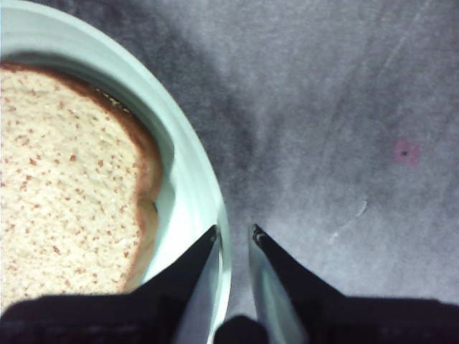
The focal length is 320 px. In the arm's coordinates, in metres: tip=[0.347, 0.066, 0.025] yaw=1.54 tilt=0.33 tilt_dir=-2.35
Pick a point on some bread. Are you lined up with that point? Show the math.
Bread: at (80, 168)
Going straight down, the gripper lands at: (242, 223)
Gap right in the picture: about -0.065 m
Gap up in the picture: about 0.026 m
Picture right, in the arm's axes = (cos(yaw), sin(yaw)) = (cos(1.54), sin(1.54)) = (0.031, 1.000)
Picture up, in the arm's axes = (-sin(yaw), cos(yaw)) = (-1.000, 0.031)
Move = gap right * picture right + gap up * picture up = -0.065 * (0.031, 1.000) + 0.026 * (-1.000, 0.031) = (-0.028, -0.064) m
Target = tip + move = (0.347, 0.066) + (-0.028, -0.064) = (0.319, 0.002) m
Distance to move = sqrt((-0.028)^2 + (-0.064)^2) = 0.070 m
Lined up (within 0.02 m)? 0.070 >= 0.02, so no
